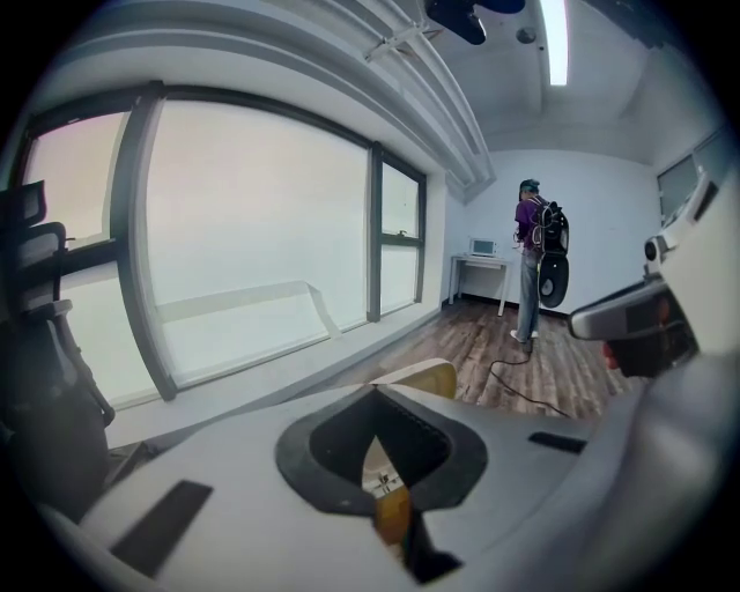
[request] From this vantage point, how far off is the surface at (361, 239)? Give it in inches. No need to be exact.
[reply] about 61 in
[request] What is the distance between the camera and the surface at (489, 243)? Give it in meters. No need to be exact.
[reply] about 2.21 m
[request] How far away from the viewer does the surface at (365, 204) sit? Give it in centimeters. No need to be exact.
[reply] about 149 cm
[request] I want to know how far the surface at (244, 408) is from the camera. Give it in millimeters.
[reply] about 666 mm
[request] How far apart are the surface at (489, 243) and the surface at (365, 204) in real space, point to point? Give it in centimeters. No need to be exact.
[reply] about 191 cm
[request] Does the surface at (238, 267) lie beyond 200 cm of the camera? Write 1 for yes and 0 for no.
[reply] 0
